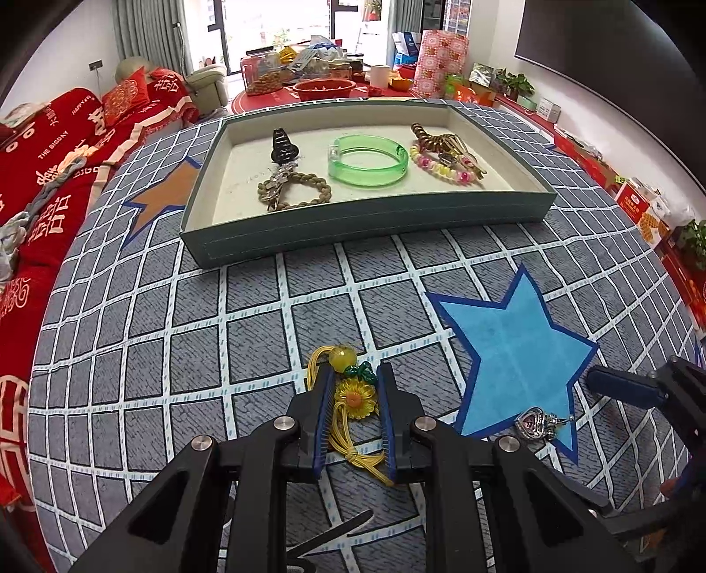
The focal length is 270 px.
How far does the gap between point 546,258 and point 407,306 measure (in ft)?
0.432

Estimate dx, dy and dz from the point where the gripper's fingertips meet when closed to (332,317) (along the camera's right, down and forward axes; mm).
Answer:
(-13, -26, 17)

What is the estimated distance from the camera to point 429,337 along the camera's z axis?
0.142 meters

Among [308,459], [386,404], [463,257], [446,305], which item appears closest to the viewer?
[308,459]

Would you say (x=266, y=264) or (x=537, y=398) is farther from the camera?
(x=266, y=264)

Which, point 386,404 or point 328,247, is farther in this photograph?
point 328,247

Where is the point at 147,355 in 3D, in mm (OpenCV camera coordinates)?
(-129, 33, 130)

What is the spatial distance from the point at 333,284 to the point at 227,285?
6.8 centimetres

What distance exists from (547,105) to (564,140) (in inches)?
23.76

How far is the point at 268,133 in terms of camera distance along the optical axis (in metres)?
0.267

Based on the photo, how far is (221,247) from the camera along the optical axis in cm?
15.1

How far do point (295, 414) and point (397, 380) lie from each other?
0.195 feet

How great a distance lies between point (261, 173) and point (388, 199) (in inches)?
5.51

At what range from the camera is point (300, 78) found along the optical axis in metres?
0.865

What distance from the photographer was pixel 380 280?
0.530 feet

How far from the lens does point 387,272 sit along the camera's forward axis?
165 mm

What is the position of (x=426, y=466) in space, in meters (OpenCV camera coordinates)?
(0.020, 0.047, 0.066)

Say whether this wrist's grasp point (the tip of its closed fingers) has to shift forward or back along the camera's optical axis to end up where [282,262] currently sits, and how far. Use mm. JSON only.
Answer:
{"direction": "forward", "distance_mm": 37}

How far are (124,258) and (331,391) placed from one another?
219 millimetres

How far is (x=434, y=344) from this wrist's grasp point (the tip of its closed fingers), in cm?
4.5

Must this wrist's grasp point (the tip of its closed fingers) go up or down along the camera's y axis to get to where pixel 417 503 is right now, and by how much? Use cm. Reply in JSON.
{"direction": "down", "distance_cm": 5.6}

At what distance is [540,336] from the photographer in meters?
0.143

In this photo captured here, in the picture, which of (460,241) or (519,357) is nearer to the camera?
(519,357)

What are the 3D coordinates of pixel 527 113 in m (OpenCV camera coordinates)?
(1.263, -1.388, 1.346)

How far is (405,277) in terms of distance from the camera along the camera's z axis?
6.43 inches

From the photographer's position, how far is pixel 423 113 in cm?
28.6

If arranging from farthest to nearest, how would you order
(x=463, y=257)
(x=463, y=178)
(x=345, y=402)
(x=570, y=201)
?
(x=570, y=201) > (x=463, y=178) > (x=463, y=257) > (x=345, y=402)
